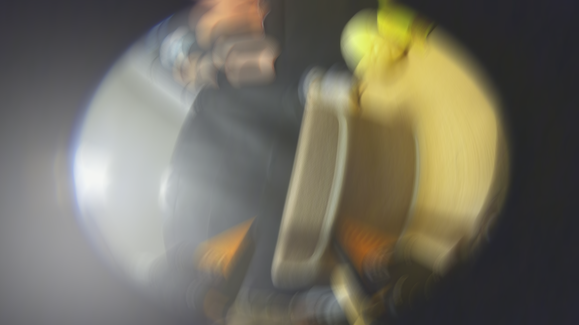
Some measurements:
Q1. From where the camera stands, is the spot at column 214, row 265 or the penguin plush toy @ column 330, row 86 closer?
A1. spot at column 214, row 265

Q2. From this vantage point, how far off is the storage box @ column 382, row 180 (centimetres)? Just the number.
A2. 15.6

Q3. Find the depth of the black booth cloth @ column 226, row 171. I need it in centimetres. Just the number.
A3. 95.5

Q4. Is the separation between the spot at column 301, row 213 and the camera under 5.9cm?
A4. No.

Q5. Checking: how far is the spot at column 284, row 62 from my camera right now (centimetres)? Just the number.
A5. 59.2

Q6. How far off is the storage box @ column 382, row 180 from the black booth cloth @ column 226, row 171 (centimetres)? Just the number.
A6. 98.6

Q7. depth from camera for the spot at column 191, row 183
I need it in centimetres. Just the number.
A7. 95.3

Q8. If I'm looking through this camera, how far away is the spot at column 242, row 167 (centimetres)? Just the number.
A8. 95.7

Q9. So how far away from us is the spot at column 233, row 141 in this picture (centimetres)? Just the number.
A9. 100.6

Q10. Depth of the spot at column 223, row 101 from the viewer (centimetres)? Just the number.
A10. 107.5

